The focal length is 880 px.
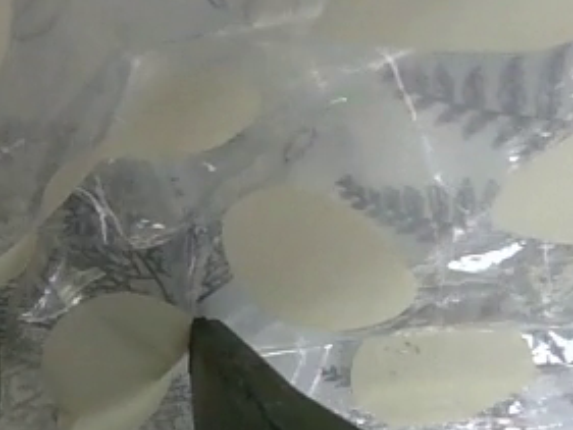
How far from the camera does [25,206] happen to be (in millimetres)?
133

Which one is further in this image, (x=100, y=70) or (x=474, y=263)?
(x=474, y=263)

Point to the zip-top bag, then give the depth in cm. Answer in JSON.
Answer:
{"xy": [286, 15], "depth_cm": 12.7}

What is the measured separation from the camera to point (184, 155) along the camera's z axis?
5.31 inches

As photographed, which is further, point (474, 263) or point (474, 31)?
point (474, 263)

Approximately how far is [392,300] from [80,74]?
6.7cm

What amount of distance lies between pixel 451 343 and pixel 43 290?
72 millimetres

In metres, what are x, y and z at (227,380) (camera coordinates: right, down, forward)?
(-0.008, 0.021, 0.111)

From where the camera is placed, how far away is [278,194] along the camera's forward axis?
0.464 feet

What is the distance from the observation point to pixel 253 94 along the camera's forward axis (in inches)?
5.19

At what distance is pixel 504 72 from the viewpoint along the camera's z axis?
0.455 feet

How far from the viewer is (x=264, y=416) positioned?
0.320ft

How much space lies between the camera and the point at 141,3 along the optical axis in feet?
0.40

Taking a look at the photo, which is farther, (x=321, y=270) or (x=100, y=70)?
(x=321, y=270)

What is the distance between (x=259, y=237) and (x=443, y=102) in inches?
1.35

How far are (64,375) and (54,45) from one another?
61 millimetres

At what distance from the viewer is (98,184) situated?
13.4 cm

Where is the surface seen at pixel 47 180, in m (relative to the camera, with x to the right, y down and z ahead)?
(-0.036, -0.005, 0.132)
